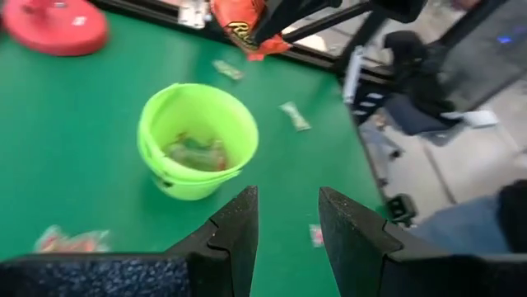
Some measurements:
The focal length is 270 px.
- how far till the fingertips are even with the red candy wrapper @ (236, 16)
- ~11.2 centimetres
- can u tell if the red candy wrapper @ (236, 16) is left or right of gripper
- left
